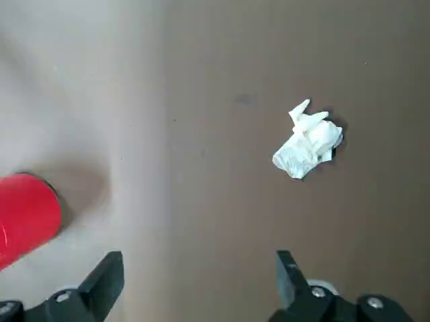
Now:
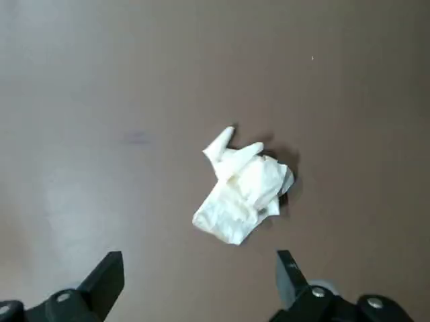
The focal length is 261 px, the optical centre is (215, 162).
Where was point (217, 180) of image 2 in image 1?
[293, 133]
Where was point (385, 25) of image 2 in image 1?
[413, 49]
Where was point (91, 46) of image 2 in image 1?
[225, 33]
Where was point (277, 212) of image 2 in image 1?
[330, 159]
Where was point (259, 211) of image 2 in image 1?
[318, 156]
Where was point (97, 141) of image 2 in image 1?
[216, 97]
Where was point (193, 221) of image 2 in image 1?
[273, 160]
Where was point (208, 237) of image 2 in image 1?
[280, 171]
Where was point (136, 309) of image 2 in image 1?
[219, 219]
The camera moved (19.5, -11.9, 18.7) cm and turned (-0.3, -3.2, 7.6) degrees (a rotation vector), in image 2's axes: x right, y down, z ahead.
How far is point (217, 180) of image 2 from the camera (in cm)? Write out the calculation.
Same point in image 1: (293, 133)
Lens distortion: small
Corrected for the turn = (293, 133) rotated by (0.3, 3.2, -7.6) degrees = (304, 120)
Shift in x = 304 - 217 = 87 px
Pixels from centre = 304 - 215 = 89 px
Depth = (focal length * move right - pixels from centre * move ahead) / shift = (261 * 19.5 - 89 * 18.7) / 87 = (5089.5 - 1664.3) / 87 = 3425.2 / 87 = 39.4 cm
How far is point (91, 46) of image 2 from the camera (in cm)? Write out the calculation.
Same point in image 1: (225, 33)
Lens distortion: small
Corrected for the turn = (225, 33) rotated by (0.3, 3.2, -7.6) degrees = (222, 30)
Shift in x = 222 - 91 = 131 px
Pixels from centre = 222 - 215 = 7 px
Depth = (focal length * move right - pixels from centre * move ahead) / shift = (261 * 19.5 - 7 * 18.7) / 131 = (5089.5 - 130.9) / 131 = 4958.6 / 131 = 37.9 cm
